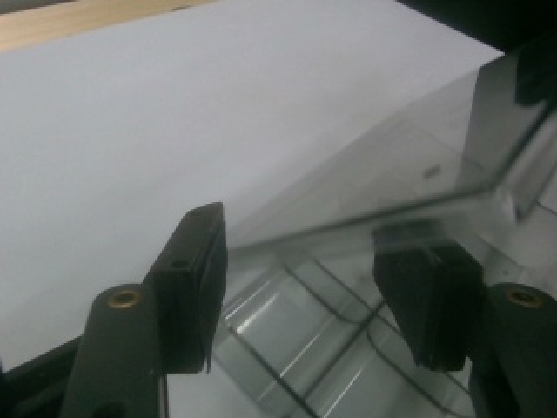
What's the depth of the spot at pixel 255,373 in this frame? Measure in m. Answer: 0.173 m.
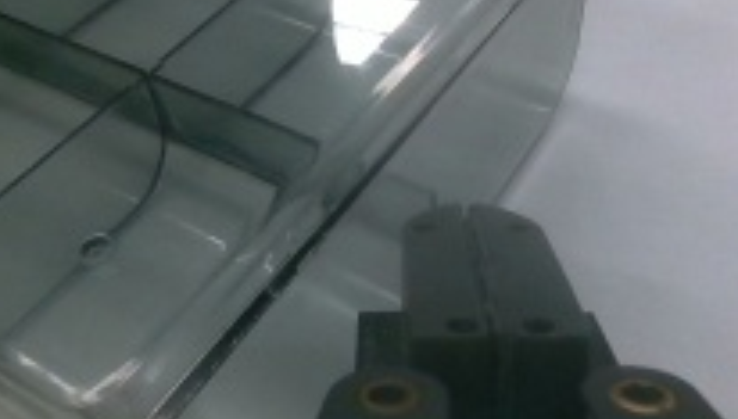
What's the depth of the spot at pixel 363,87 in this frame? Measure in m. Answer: 0.173 m.
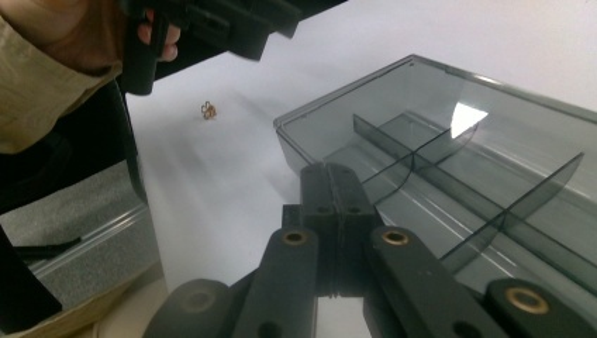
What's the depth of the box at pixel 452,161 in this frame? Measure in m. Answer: 0.206 m.
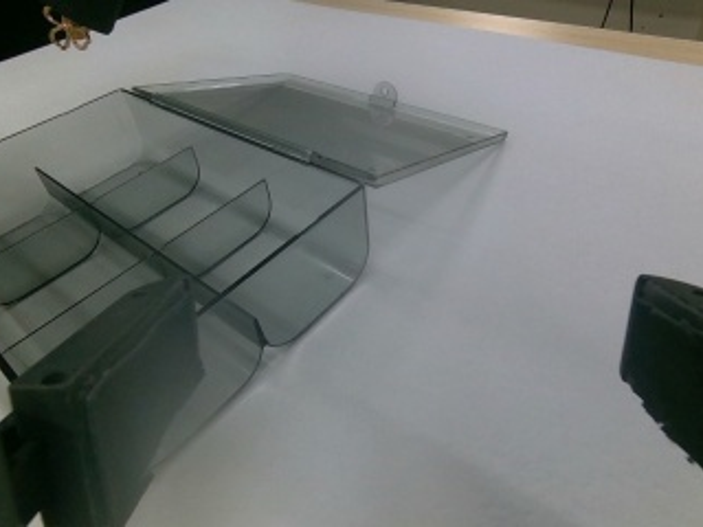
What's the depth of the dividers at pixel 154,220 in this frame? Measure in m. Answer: 0.251 m.
